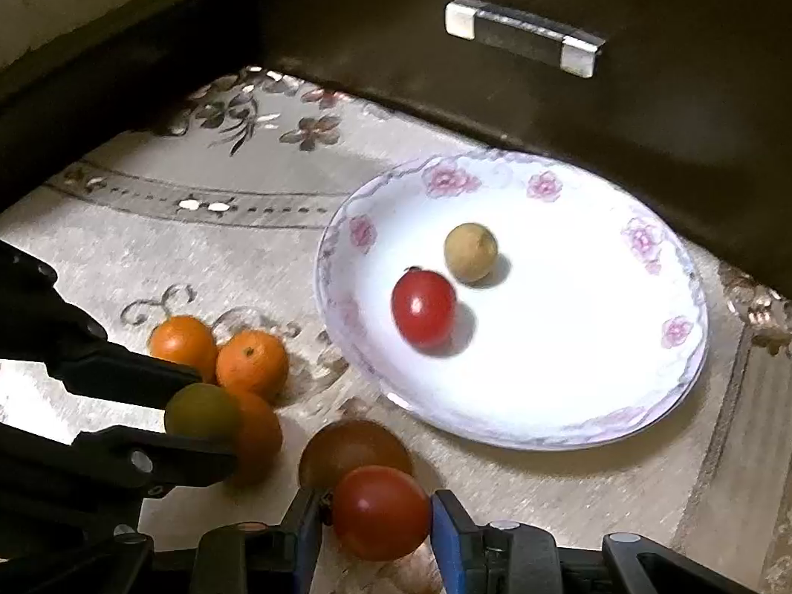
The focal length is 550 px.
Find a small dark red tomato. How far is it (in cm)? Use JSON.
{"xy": [377, 511], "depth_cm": 13.3}
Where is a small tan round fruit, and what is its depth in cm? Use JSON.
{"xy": [472, 249], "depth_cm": 24.7}
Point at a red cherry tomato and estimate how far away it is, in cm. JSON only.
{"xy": [423, 297], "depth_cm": 22.6}
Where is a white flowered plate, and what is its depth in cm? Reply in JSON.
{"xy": [580, 340], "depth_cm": 24.1}
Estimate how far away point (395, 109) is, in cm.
35.8
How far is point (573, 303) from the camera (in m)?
0.254
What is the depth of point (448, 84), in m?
0.315
